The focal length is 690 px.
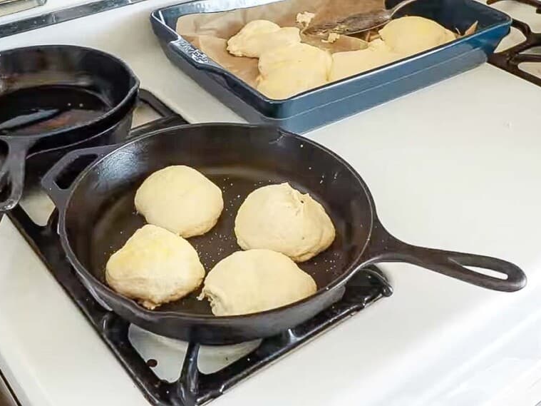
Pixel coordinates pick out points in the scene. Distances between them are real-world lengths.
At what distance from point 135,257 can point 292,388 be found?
0.51 feet

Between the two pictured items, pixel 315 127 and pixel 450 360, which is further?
pixel 315 127

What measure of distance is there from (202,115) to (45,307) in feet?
1.01

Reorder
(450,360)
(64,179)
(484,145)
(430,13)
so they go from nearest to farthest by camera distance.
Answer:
(450,360), (64,179), (484,145), (430,13)

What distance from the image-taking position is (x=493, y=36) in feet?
2.69

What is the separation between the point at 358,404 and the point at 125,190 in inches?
11.6

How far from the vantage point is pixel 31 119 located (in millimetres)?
728

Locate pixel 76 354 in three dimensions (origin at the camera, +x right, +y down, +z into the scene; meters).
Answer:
(-0.14, 0.11, 0.49)

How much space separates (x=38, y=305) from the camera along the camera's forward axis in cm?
53

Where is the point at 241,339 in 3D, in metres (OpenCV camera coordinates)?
(-0.02, 0.10, 0.48)

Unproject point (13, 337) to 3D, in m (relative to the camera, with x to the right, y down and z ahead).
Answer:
(-0.19, 0.10, 0.50)

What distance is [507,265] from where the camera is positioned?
45 cm

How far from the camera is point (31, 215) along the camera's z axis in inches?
24.6

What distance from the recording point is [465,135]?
2.44 feet

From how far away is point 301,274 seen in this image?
21.0 inches

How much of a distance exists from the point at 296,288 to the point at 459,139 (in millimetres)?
315

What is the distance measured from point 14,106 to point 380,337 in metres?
0.47

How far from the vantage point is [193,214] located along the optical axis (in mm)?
595

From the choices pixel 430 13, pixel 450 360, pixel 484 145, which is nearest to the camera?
pixel 450 360

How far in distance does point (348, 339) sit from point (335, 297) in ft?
0.11

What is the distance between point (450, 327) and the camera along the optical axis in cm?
52

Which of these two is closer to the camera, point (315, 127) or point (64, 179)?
point (64, 179)

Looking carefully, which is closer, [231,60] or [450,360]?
[450,360]
